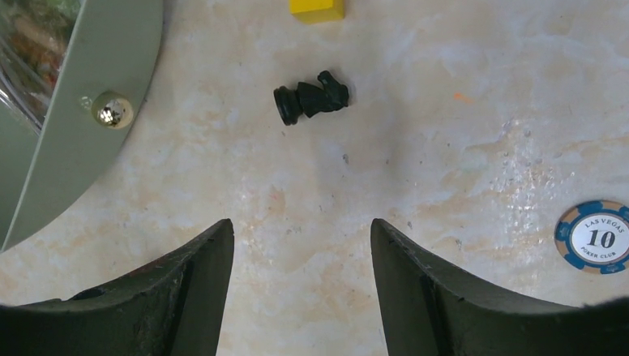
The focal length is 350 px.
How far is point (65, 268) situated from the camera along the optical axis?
1.029ft

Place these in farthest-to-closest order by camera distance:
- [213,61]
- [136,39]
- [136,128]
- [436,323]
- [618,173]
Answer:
[136,128]
[213,61]
[136,39]
[618,173]
[436,323]

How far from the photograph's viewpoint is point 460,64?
192 mm

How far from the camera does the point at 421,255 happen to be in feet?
0.34

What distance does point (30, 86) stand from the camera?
24.2 centimetres

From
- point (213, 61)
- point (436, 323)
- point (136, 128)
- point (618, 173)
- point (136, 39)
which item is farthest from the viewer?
point (136, 128)

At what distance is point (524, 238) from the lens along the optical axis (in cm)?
19.7

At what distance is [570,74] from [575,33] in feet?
0.06

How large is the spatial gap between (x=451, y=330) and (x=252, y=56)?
0.669ft

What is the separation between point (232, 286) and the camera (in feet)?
0.86

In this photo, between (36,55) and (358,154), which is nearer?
(358,154)

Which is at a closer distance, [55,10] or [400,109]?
[400,109]

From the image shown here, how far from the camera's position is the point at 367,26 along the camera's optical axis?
0.20m

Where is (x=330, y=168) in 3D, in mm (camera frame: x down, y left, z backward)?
(-6, -10, -224)

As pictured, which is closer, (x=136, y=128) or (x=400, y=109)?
(x=400, y=109)

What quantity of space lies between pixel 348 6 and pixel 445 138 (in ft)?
0.31

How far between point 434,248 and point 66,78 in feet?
0.74

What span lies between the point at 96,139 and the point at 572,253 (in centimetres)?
29.4

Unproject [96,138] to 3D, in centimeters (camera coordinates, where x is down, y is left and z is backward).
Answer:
(-2.6, 14.3, -22.7)

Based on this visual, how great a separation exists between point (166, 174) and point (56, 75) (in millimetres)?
100

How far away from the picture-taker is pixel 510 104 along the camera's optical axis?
0.618 feet

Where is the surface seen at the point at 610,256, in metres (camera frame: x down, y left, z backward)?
(0.042, -0.157, -0.184)

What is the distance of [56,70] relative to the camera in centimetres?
24.0
